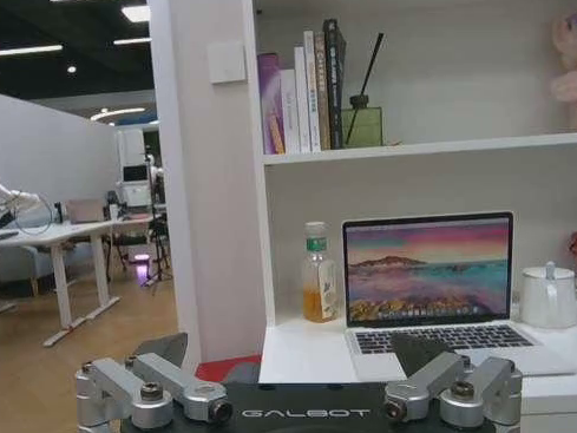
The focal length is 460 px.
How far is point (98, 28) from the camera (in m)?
6.172
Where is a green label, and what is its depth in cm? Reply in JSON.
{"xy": [316, 244], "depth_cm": 93.8}
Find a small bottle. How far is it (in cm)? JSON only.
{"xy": [319, 270], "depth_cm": 93.0}
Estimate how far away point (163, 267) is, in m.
5.427
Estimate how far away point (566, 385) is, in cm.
62.1
